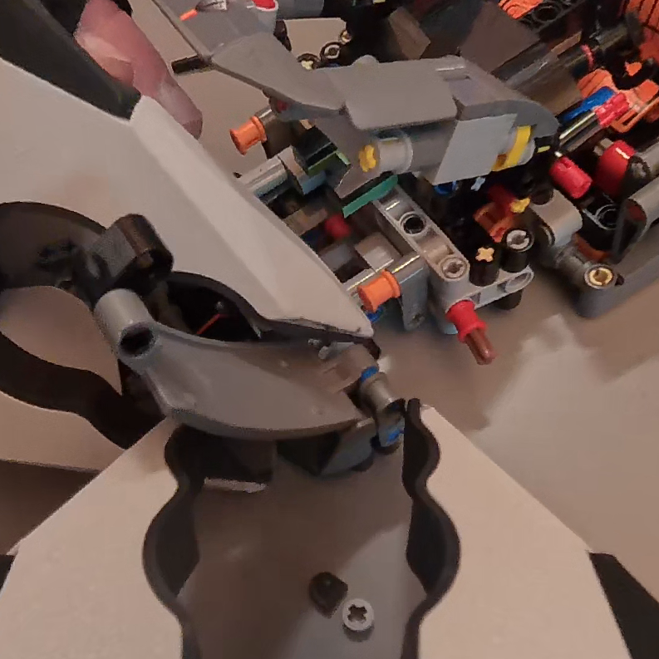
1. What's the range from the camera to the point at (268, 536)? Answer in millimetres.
approx. 163 mm
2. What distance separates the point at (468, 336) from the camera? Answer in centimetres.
approx. 16.2 cm
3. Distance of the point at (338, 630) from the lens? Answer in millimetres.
approx. 148 mm
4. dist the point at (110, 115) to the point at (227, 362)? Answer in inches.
approx. 1.7 in
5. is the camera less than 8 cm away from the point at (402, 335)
no
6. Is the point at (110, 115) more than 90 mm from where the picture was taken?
yes
